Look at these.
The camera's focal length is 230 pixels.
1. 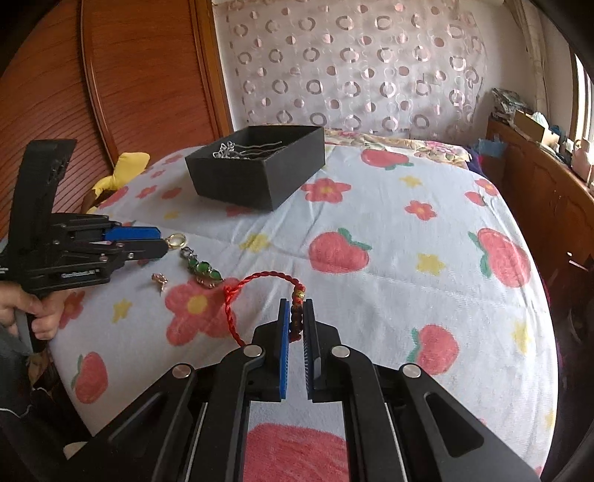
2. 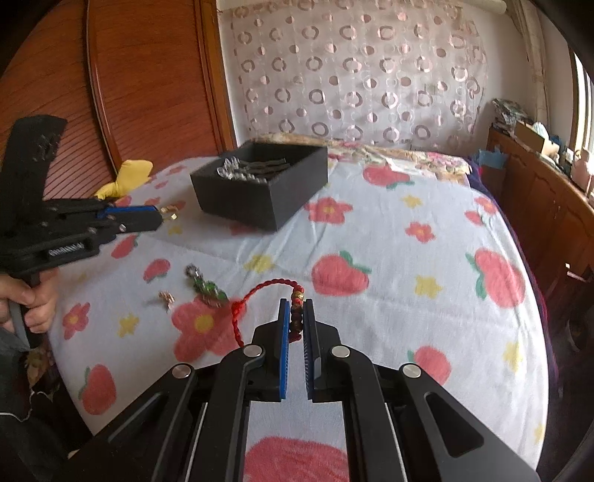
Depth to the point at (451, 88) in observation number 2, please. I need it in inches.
Estimated at 45.8 in.

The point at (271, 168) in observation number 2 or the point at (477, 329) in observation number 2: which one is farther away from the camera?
The point at (271, 168) in observation number 2 is the farther one.

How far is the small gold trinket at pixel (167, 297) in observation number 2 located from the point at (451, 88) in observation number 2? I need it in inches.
That's roughly 85.2 in.

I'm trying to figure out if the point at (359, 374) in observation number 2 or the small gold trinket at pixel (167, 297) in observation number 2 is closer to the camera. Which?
The point at (359, 374) in observation number 2 is closest.

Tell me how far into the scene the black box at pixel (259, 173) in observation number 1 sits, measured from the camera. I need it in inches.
About 7.7 in.

